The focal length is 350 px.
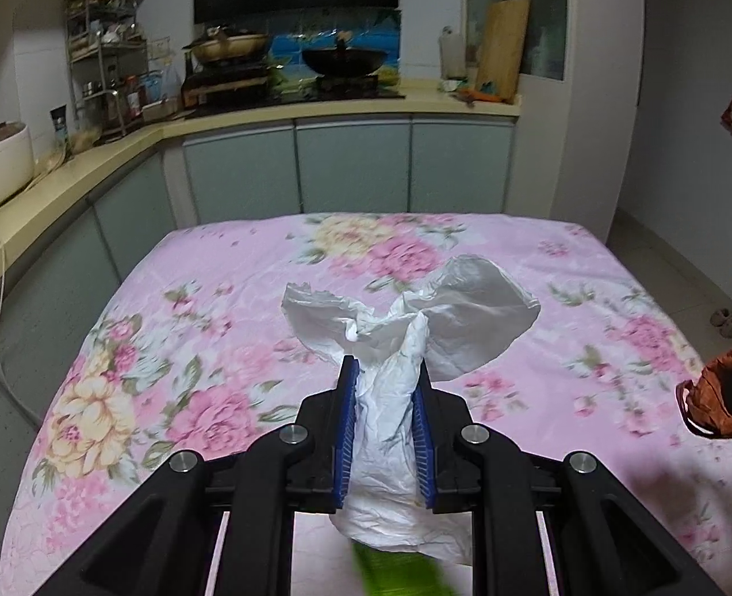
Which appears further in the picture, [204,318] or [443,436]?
[204,318]

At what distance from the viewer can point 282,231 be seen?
441 mm

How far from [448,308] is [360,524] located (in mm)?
74

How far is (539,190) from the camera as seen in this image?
1006mm

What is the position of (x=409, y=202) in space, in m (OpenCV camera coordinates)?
(0.147, -0.323, 1.176)

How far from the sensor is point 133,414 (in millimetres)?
234

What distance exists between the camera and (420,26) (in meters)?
1.225

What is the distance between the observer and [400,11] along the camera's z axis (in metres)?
1.172

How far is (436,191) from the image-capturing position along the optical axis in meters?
1.163

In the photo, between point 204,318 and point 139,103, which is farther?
point 139,103

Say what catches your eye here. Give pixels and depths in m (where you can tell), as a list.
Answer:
- floral tabletop [195, 302]: 0.339 m
- green packet [409, 590]

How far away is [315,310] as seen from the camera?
14.2cm

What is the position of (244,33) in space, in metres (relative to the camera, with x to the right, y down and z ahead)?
(-0.438, -0.914, 0.934)

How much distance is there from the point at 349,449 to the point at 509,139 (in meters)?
1.253

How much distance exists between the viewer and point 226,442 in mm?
225

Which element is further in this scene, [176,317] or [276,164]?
[276,164]

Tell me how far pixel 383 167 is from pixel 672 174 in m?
1.896

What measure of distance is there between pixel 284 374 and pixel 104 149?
959 millimetres
